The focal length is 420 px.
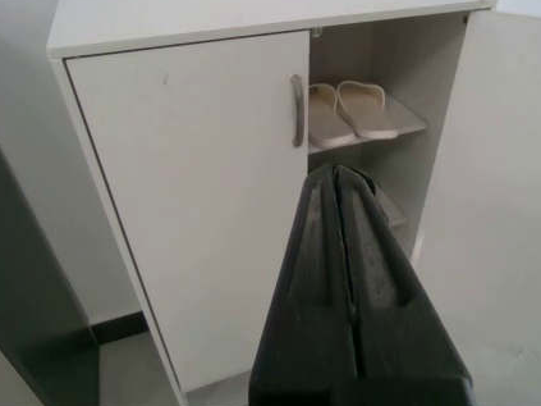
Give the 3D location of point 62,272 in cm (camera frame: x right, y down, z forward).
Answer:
(-46.1, 15.4, 97.3)

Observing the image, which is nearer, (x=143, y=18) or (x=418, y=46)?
(x=143, y=18)

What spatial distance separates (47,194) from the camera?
865 mm

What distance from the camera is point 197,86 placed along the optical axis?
513 millimetres

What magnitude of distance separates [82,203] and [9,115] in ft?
0.705

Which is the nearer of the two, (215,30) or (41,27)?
(215,30)

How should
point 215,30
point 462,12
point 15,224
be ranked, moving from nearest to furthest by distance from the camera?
point 215,30 < point 462,12 < point 15,224

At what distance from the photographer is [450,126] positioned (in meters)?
0.702

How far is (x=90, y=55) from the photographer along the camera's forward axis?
45.8 cm

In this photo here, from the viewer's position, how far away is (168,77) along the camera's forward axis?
496 mm

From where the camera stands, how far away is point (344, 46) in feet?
2.797

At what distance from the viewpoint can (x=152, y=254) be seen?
2.190 feet

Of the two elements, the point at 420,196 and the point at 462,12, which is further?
the point at 420,196

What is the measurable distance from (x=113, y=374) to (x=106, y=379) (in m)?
0.017

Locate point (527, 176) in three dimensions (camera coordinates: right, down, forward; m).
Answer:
(0.421, -0.044, 0.659)

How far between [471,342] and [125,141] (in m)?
0.822

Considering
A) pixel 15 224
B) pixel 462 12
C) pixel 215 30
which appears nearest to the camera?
pixel 215 30

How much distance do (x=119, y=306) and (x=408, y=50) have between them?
911 millimetres

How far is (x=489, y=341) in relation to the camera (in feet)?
2.913

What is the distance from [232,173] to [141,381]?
71.2 cm

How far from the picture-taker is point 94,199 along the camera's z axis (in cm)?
89.6

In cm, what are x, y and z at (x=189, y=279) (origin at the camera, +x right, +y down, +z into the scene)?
(-13.5, 13.0, 72.9)

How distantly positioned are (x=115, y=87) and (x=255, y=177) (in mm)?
223
